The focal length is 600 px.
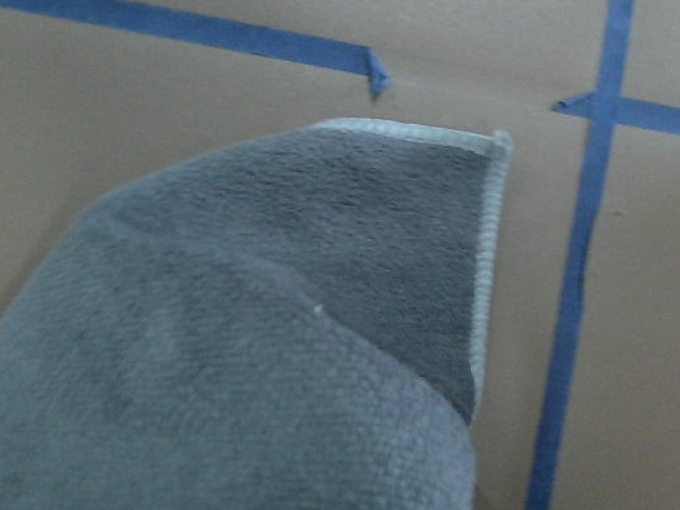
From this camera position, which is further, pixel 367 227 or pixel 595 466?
pixel 595 466

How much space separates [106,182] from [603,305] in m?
0.179

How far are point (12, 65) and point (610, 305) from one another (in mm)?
221

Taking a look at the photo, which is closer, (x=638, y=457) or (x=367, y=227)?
(x=367, y=227)

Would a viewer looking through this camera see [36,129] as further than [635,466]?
No

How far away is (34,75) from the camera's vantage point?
196mm

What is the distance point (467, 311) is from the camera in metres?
0.202

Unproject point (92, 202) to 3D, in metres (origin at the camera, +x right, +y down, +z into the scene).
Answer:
(-0.081, -0.017, 0.199)

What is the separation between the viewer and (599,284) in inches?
8.47

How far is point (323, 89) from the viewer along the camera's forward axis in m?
0.204

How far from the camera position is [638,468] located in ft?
0.719

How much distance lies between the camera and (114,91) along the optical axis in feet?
0.650

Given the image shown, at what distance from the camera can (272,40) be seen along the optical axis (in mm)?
202

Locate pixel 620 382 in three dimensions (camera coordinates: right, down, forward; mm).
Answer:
(103, 47, 217)

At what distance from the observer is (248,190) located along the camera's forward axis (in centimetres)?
19.3

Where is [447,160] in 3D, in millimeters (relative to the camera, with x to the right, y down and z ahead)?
(37, -33, 204)

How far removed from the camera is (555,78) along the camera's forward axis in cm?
21.0

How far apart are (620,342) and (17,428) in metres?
0.202

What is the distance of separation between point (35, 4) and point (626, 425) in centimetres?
25.2

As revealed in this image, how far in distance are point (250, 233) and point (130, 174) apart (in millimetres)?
46

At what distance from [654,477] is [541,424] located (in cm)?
4.9
